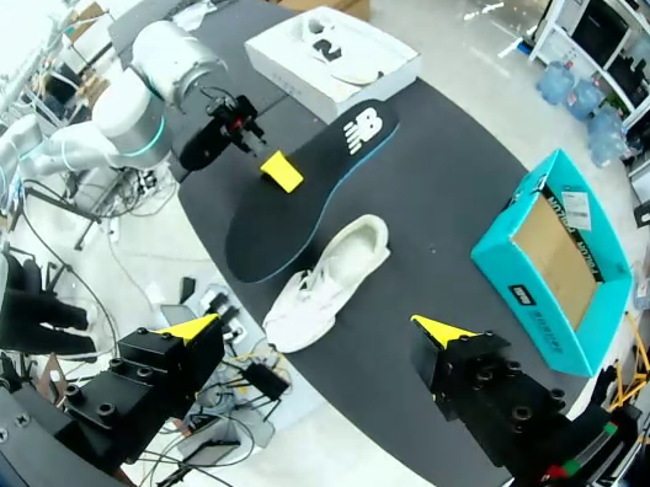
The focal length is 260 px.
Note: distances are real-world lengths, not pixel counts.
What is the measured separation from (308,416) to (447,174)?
123.3 cm

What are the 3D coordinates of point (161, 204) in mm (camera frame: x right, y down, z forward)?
(-1038, -235, 1418)

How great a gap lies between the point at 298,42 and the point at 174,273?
1320 mm

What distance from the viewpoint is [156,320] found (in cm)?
93.6

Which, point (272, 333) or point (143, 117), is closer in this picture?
point (143, 117)

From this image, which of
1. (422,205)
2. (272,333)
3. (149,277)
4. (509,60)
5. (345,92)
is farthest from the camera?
(509,60)

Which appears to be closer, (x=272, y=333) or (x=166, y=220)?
(x=272, y=333)

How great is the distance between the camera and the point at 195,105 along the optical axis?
247 mm

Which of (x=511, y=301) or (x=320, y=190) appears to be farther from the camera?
(x=511, y=301)

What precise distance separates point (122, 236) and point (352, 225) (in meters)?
1.738

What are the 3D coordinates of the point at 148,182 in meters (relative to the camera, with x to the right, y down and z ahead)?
(-1.178, -0.392, 1.418)

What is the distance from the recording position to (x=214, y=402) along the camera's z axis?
3.308 feet

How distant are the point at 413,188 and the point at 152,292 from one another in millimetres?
1515

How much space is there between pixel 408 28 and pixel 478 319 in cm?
239.8

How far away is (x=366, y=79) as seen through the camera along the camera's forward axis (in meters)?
0.544

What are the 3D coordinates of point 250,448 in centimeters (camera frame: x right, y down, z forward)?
(-29.0, 83.8, 78.2)

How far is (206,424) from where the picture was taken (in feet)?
2.928

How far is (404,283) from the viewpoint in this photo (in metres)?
0.482

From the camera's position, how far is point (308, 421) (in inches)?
43.16

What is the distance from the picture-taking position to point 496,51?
1535 millimetres

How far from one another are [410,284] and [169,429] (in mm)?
1308

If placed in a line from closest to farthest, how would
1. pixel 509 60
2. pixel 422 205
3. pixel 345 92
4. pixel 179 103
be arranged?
pixel 179 103
pixel 422 205
pixel 345 92
pixel 509 60

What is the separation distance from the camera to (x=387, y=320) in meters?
0.471
